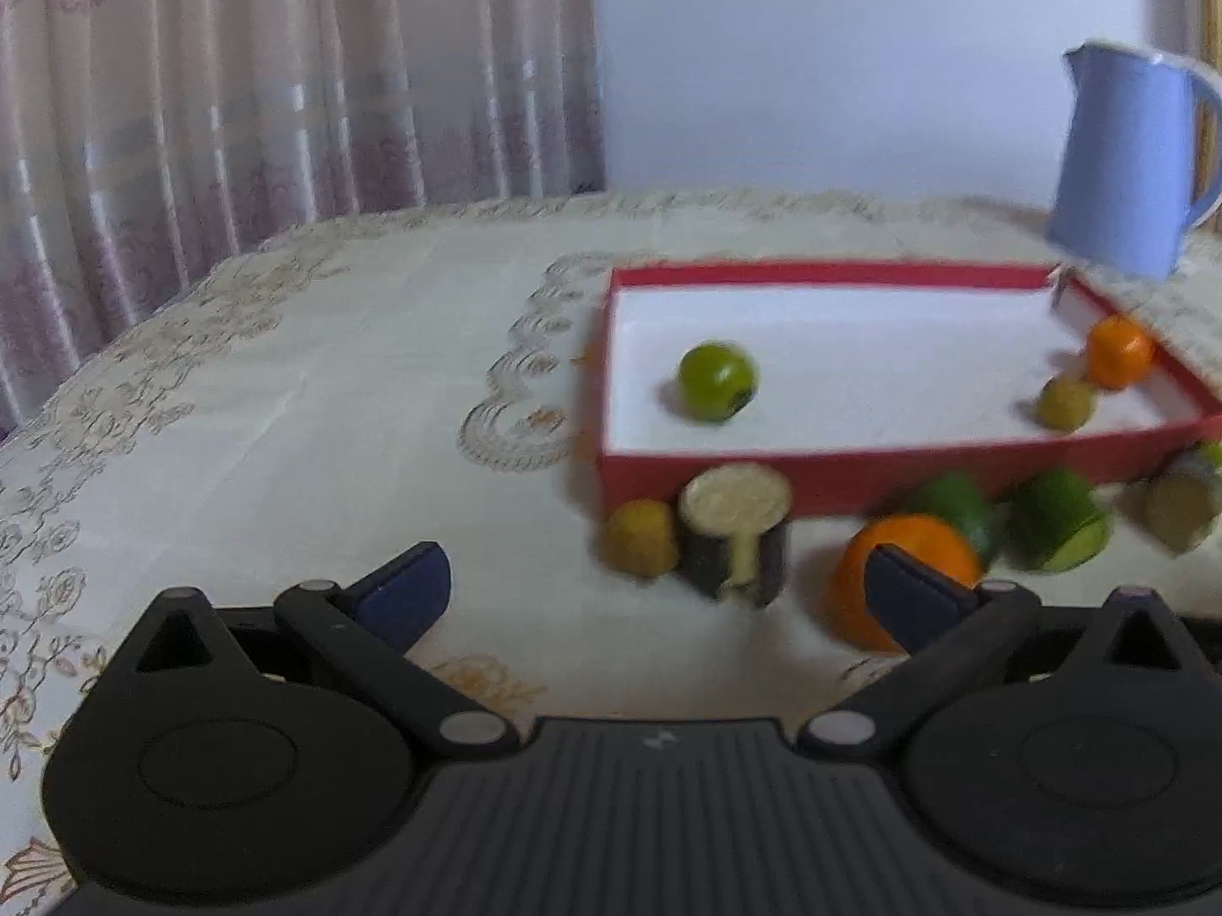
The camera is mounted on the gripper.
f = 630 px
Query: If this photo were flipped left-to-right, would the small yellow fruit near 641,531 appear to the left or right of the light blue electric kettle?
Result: right
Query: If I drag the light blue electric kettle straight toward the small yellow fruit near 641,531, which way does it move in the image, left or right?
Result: left
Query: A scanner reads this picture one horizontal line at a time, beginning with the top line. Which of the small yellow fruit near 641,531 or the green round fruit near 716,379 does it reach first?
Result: the green round fruit
